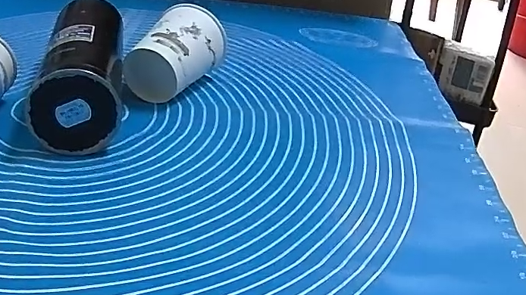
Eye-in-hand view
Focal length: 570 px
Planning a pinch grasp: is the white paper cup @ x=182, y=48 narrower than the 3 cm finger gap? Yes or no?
no

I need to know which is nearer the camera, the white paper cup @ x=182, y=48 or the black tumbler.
black tumbler

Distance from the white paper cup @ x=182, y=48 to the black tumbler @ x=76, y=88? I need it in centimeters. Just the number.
11.3

